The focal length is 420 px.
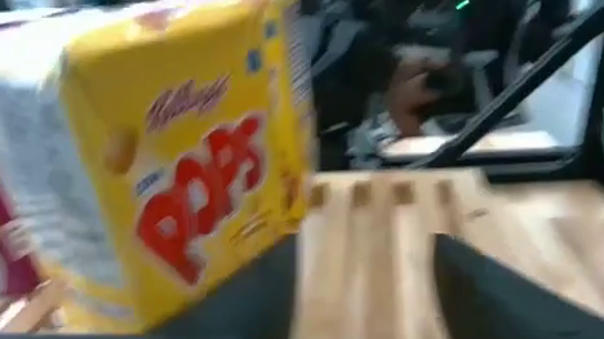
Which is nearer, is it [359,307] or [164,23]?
[164,23]

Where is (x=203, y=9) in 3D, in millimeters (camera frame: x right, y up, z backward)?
(-27, 45, -121)

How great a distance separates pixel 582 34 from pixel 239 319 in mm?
601

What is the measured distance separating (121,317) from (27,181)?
4.0 cm

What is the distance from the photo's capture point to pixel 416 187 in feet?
0.893

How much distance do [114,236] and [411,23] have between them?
243mm

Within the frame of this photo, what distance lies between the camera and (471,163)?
0.613 m

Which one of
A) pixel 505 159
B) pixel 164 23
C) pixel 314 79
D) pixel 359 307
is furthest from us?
pixel 505 159

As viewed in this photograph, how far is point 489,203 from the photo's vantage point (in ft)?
0.801

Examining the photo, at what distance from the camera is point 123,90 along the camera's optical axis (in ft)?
0.321

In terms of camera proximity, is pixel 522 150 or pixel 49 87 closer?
pixel 49 87

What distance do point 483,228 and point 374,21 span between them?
17.1 centimetres

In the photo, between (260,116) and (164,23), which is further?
(260,116)

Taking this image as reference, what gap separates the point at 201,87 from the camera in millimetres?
118

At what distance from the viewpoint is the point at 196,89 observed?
11.6cm

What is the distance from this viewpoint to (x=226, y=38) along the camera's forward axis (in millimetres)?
123

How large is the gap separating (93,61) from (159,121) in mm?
21

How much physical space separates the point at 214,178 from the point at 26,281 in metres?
0.144

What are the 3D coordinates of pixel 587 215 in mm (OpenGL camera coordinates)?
(363, -59, -499)

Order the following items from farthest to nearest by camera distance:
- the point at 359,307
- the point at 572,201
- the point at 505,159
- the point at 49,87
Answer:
the point at 505,159 > the point at 572,201 > the point at 359,307 > the point at 49,87

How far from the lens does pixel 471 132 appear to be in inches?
22.69

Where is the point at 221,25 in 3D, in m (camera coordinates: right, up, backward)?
(-0.023, 0.041, -0.121)

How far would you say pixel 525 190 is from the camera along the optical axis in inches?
22.39
